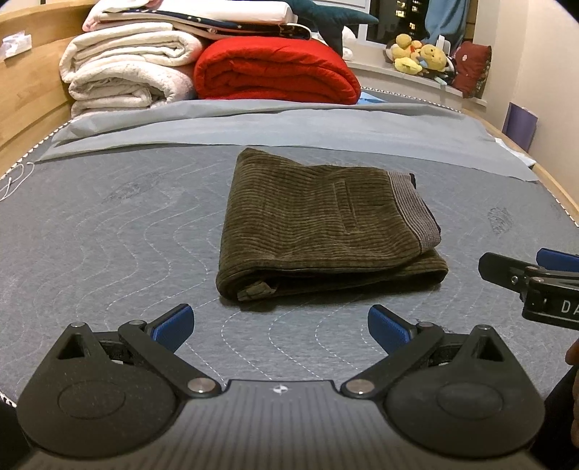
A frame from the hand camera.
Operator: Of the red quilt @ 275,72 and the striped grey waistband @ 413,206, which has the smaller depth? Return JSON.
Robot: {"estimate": "striped grey waistband"}
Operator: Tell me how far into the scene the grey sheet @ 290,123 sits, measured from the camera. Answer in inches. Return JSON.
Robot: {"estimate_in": 28}
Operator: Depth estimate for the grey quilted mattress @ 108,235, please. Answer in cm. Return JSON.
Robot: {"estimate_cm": 38}
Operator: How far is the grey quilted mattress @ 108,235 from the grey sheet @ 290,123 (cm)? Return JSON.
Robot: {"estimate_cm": 57}
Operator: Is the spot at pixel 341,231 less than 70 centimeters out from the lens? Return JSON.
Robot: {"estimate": true}
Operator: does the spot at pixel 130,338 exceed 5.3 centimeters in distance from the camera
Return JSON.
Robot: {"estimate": true}
